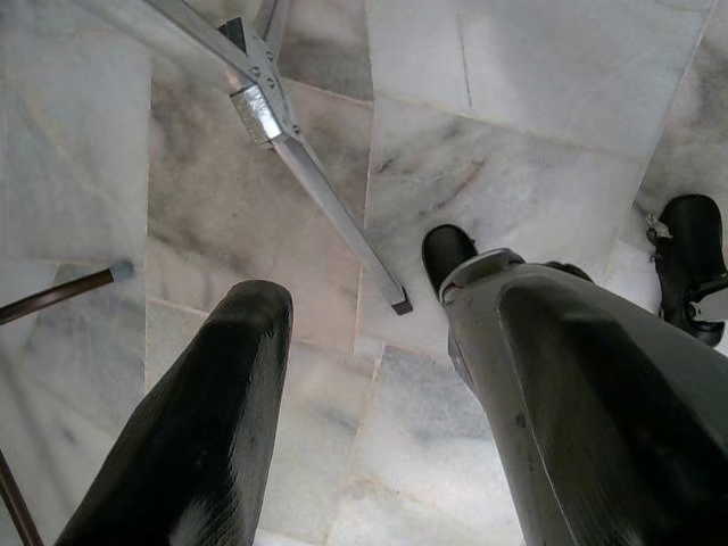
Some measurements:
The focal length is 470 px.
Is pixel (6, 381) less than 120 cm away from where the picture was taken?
Yes.

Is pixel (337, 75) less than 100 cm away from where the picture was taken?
Yes.

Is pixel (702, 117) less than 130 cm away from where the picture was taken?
Yes.

